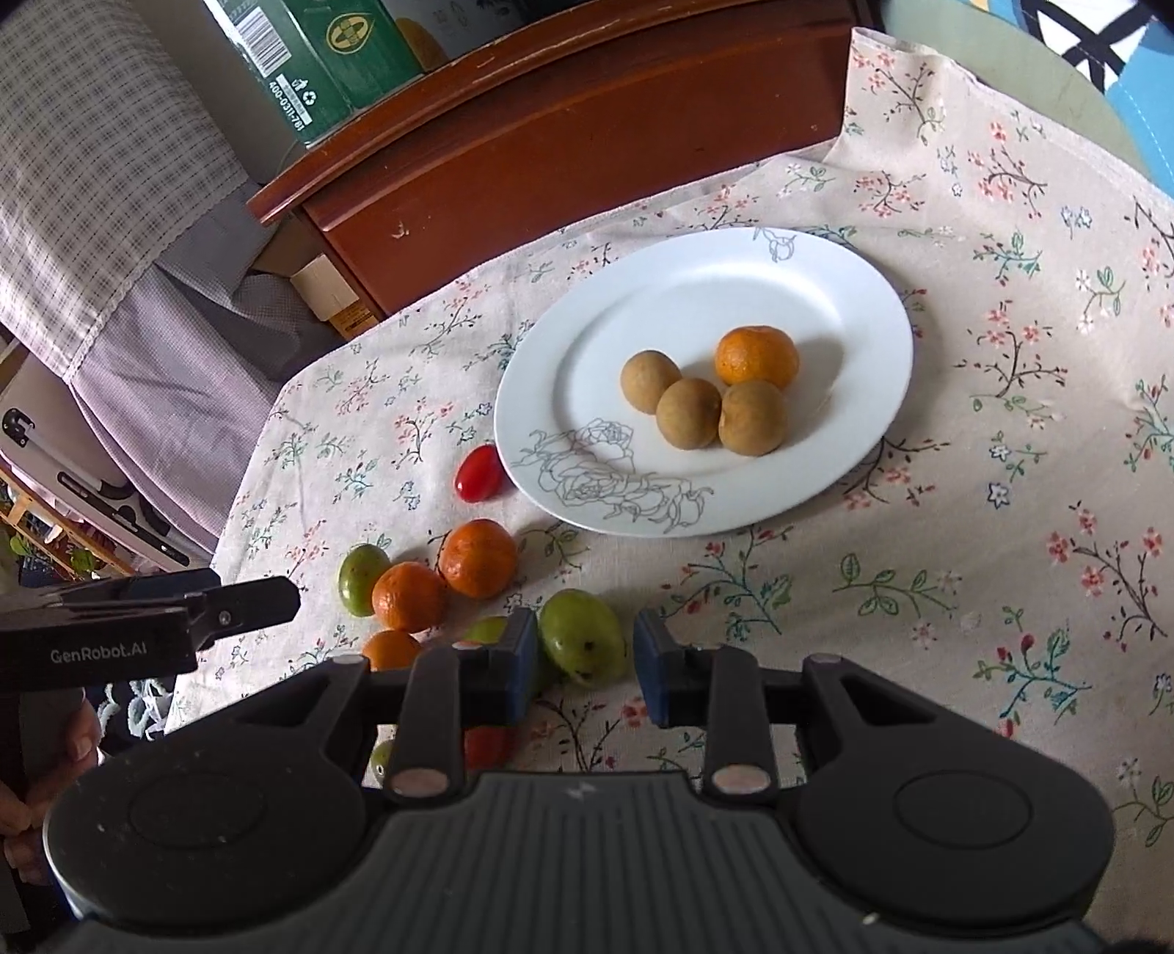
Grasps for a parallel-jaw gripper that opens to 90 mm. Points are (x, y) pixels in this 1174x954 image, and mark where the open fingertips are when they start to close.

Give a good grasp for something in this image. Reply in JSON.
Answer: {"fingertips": [[461, 520], [542, 615]]}

